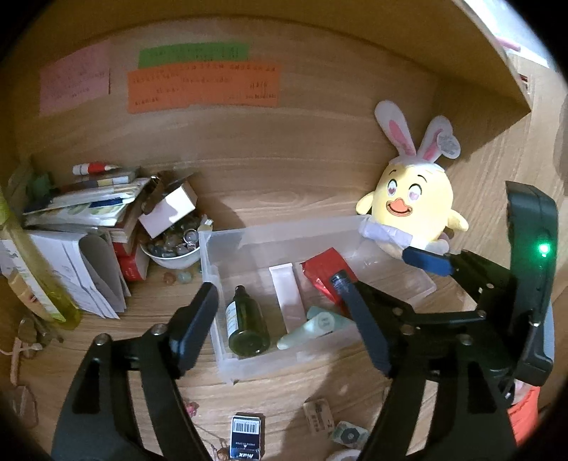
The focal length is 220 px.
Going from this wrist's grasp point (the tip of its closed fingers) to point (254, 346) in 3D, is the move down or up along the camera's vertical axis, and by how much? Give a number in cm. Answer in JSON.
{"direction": "down", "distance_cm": 7.7}

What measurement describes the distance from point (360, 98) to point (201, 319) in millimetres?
359

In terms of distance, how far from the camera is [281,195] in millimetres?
363

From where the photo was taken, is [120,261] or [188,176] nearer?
[120,261]

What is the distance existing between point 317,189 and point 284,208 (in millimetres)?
67

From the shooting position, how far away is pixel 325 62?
24.1cm

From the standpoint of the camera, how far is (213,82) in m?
0.224

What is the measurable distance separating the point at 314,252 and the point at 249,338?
0.599 ft

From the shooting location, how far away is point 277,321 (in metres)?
0.248

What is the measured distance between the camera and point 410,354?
58 mm

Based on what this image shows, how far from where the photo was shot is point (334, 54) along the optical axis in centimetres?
23.3

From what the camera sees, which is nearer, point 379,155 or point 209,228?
point 209,228

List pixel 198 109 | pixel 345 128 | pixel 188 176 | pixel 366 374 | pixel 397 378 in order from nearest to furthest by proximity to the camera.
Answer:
pixel 397 378
pixel 366 374
pixel 198 109
pixel 188 176
pixel 345 128

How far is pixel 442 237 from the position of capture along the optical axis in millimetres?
302

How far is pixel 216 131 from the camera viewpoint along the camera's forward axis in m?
0.268

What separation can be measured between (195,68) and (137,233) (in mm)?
226

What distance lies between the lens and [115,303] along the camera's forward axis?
19.8cm

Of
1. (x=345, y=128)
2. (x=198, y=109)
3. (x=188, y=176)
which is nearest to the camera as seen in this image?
(x=198, y=109)

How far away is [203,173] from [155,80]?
158 millimetres

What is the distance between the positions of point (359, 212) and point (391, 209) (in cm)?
9.1

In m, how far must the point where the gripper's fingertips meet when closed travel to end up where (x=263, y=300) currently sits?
0.155

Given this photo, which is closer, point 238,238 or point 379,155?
point 238,238

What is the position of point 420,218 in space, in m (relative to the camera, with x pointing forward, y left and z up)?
(0.288, -0.209, 0.016)

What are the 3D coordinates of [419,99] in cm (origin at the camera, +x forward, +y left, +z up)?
(30.4, -25.9, 24.9)

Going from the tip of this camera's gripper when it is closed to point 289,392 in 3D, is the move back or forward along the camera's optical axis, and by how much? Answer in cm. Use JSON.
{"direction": "forward", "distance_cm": 4.8}

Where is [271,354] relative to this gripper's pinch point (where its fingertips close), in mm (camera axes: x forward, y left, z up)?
(16, 9, -61)

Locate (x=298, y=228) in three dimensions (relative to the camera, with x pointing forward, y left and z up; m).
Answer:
(0.289, -0.020, 0.001)
